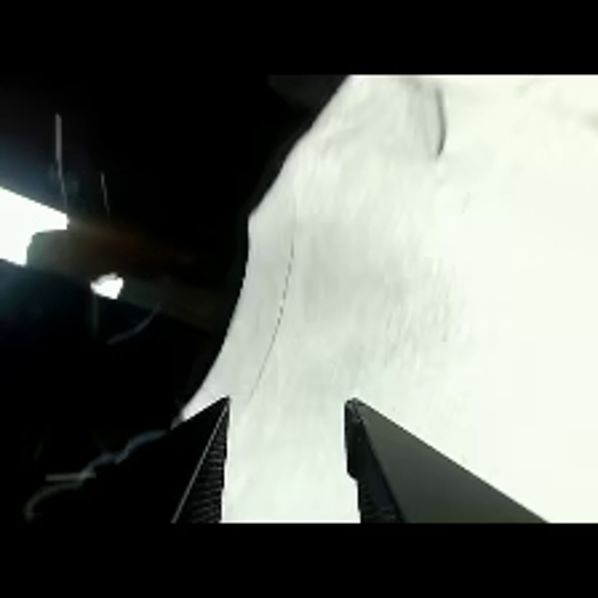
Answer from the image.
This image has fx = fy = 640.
So how far away from us is pixel x=252, y=367 in this picture (inches)? -> That's 13.5 inches.
Is distance camera to pixel x=532, y=206 smaller than 30 inches? (yes/no) -> Yes
Checking: how far is pixel x=276, y=481 from my camera right now (inches)? -> It's 14.0 inches away.
Check whether the distance from the camera to pixel x=447, y=244 is below 9 inches. (yes/no) -> No
I'd like the distance from the camera to pixel x=489, y=169. I need it in inches. -> Around 13.7 inches.
Quick one: depth of pixel x=407, y=286 (inches)? -> Roughly 13.6 inches from the viewpoint.
